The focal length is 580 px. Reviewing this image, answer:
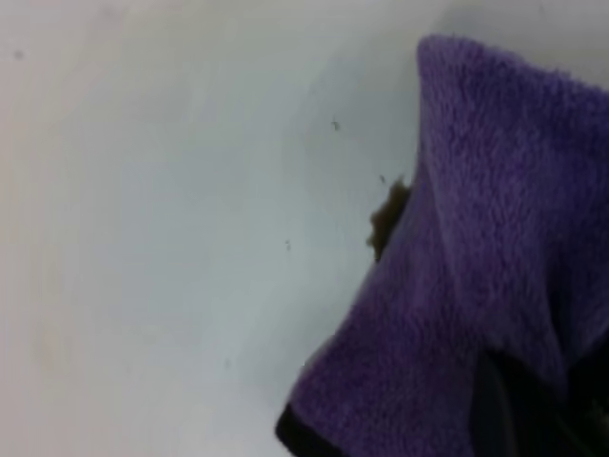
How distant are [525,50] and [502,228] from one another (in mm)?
59

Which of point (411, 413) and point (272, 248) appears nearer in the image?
point (411, 413)

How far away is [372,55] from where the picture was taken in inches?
6.08

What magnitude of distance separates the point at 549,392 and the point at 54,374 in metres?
0.137

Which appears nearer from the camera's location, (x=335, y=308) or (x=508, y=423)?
(x=508, y=423)

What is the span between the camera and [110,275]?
0.170 metres

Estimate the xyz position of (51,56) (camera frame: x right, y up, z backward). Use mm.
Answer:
(-71, 51, -167)

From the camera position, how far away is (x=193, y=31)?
0.161m

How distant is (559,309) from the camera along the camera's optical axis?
4.59 inches

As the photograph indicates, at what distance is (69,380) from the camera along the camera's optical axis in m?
0.175

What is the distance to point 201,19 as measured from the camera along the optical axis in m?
0.160

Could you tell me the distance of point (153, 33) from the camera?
0.163 metres

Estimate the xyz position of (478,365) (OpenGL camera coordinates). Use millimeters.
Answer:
(37, -27, -121)

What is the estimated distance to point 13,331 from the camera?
17.6 cm

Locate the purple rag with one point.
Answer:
(476, 286)

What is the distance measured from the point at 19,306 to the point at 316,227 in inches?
3.66

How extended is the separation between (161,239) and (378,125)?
0.069 metres

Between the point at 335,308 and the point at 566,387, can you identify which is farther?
the point at 335,308
